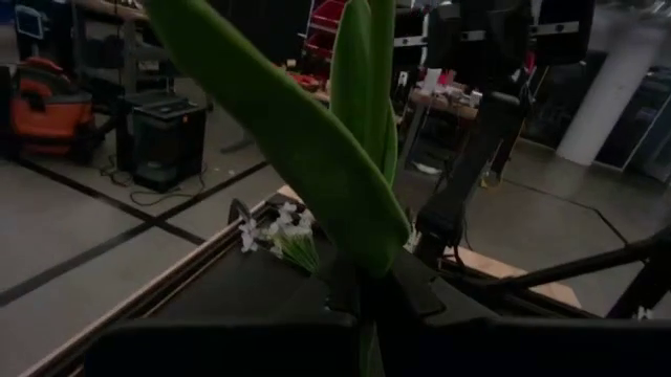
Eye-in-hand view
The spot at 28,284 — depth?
57.3 in.

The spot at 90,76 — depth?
119.8 in.

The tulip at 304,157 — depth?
2.6 in.

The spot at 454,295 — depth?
2.6 in.

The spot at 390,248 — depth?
3.1 in.

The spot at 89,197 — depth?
82.5 in.

